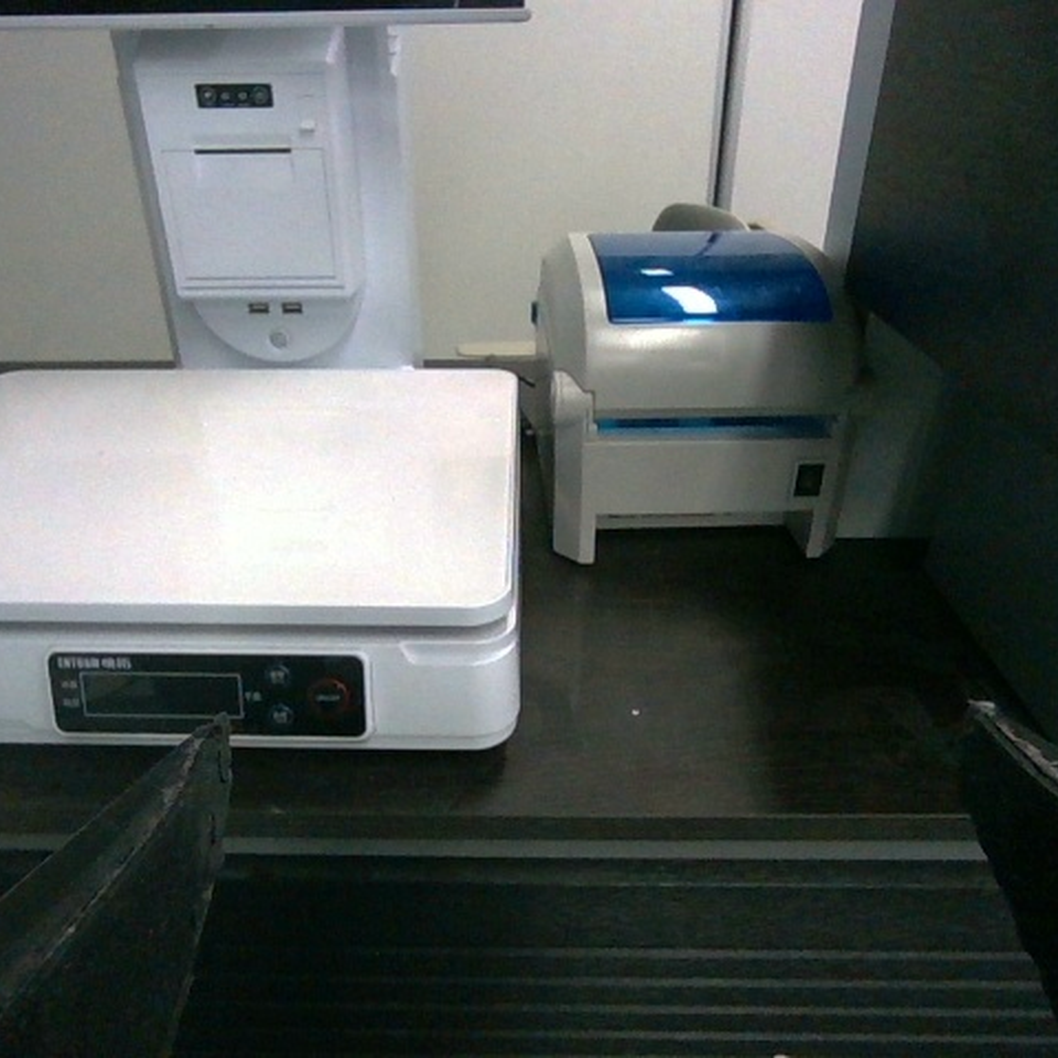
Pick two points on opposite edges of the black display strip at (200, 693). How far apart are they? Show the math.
Physical size ≈ 12.9 cm
Endpoints: (51, 691), (364, 697)
Size in pixels = √((364 - 51)² + (697 - 691)²) = 313 px
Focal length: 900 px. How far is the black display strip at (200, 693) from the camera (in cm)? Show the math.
Distance = focal length × physical size / size in pixels = 900 × 12.9 / 313 = 37.1 cm
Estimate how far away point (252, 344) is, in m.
0.652
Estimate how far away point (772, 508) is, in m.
0.536
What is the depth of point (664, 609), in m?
0.511
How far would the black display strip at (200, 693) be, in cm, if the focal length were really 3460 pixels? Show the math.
Distance = focal length × physical size / size in pixels = 3460 × 12.9 / 313 = 142.6 cm
